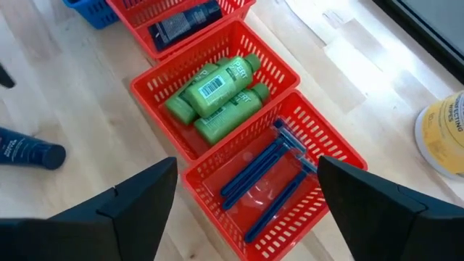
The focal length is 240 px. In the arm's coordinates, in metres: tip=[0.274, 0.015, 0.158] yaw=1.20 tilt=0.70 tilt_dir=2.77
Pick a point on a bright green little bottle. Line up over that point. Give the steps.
Bright green little bottle: pixel (177, 104)
Going straight down, the gripper lands at: (239, 196)
Offset right in the picture ~ -0.071 m
Offset up in the picture ~ 0.101 m
Picture right, in the arm's axes = (cos(yaw), sin(yaw)) = (cos(1.20), sin(1.20)) = (0.362, 0.932)
Picture up, in the arm's axes = (-sin(yaw), cos(yaw)) = (-0.932, 0.362)
Move = offset right * picture right + offset up * picture up = -0.071 * (0.362, 0.932) + 0.101 * (-0.932, 0.362) = (-0.120, -0.030) m
New position = tip + move = (0.274, 0.015) + (-0.120, -0.030) = (0.154, -0.015) m
Length of the move = sqrt((-0.120)**2 + (-0.030)**2) = 0.124 m
Lined up already (within 0.02 m)? 0.124 >= 0.02, so no
